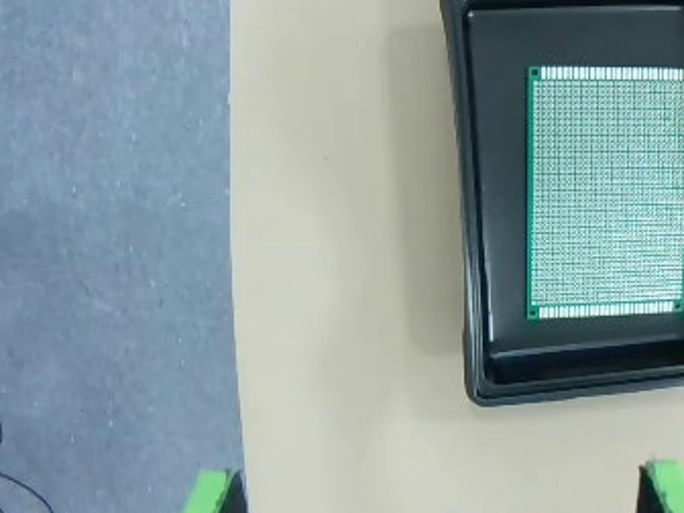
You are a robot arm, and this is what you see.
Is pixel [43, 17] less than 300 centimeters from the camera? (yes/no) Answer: Yes.
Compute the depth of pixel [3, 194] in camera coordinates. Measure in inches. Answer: About 50.8 inches.
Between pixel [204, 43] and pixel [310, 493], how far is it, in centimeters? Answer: About 96.5 centimeters.
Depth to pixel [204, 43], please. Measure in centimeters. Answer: About 118.7 centimeters.
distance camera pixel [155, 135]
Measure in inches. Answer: About 48.6 inches.
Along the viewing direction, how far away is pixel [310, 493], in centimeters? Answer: About 37.9 centimeters.
